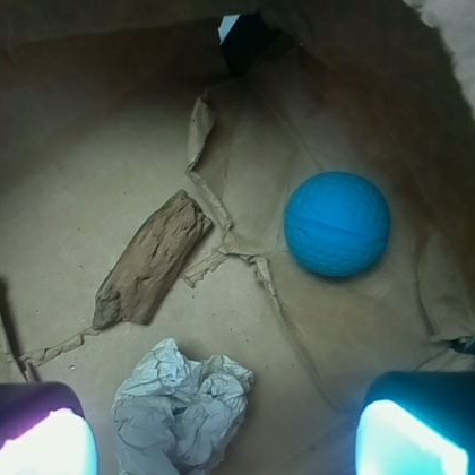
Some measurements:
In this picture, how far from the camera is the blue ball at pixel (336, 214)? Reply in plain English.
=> The camera is 135 mm from the blue ball at pixel (336, 214).
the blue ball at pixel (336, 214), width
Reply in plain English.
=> Around 39 mm, I'd say.
